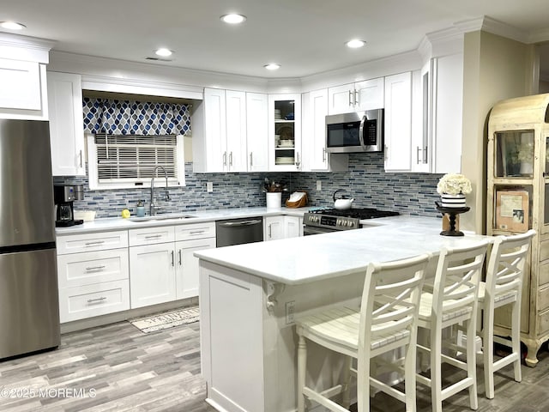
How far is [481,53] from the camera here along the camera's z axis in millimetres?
3404

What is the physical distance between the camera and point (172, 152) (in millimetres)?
5277

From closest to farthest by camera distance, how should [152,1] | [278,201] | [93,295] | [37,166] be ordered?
[152,1]
[37,166]
[93,295]
[278,201]

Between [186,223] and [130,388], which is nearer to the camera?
[130,388]

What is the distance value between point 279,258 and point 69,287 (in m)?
2.33

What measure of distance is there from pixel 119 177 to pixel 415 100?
119 inches

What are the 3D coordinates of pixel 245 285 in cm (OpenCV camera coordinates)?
(-15, 40, 240)

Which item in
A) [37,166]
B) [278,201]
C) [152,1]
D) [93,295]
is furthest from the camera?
[278,201]

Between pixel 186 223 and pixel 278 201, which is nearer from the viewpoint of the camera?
pixel 186 223

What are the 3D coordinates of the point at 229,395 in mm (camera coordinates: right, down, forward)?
(-249, 1044, 2615)

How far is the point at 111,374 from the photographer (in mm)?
3207

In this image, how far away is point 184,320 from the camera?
4.30 m

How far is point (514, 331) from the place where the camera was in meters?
2.96

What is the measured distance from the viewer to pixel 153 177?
5.08 metres

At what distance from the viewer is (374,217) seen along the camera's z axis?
450cm

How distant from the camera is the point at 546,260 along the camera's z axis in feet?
11.0

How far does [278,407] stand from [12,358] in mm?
2251

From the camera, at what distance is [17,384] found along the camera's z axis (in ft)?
10.2

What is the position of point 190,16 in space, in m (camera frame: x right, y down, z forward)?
(-0.56, -1.26, 3.15)

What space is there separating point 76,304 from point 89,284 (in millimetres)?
190

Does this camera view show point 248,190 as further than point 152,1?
Yes

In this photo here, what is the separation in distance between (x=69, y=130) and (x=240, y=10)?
2.11m

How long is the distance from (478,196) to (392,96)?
4.53 feet
